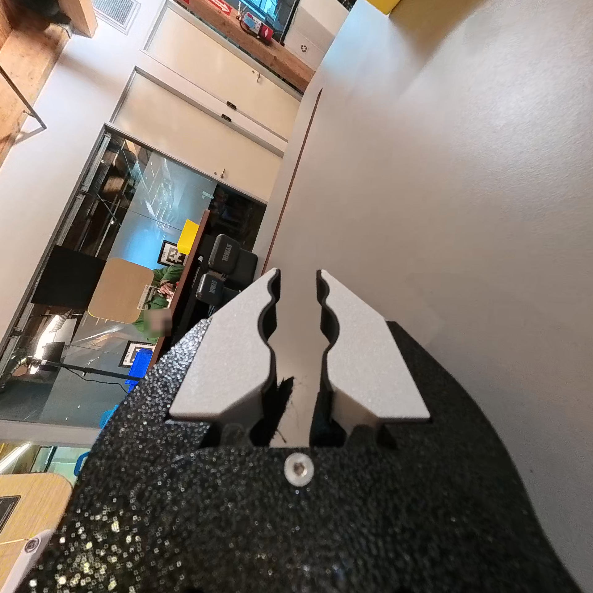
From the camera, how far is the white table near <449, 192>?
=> about 5.4 in
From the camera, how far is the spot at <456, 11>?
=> about 7.2 in
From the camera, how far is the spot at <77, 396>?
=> about 121.5 in
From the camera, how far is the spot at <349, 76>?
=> about 14.3 in
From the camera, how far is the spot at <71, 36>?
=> about 122.8 in
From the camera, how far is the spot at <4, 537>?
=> about 11.3 in
